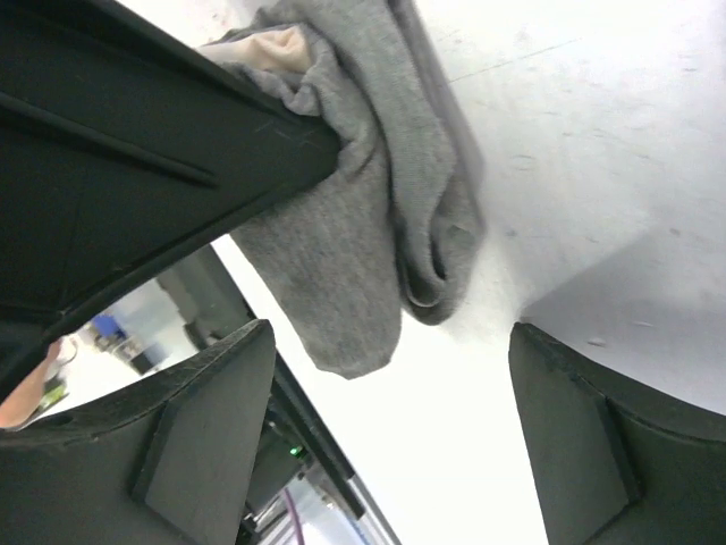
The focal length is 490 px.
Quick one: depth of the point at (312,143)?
Depth: 5.0 in.
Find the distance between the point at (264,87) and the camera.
Roughly 4.8 in.
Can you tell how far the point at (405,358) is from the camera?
8.2 in, roughly.
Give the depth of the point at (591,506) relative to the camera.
I'd estimate 3.4 in.
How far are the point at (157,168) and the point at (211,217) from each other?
0.6 in
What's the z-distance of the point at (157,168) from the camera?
Its depth is about 4.1 in.
